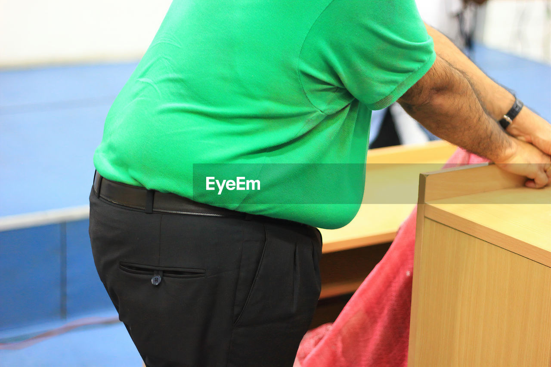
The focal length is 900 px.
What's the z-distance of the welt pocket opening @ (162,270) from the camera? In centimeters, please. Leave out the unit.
139.5

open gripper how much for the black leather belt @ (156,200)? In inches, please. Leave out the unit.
1.2

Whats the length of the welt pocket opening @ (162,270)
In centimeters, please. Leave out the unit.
13.4

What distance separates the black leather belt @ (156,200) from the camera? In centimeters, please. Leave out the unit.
138.6

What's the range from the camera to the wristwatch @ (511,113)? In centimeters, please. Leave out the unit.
162.2

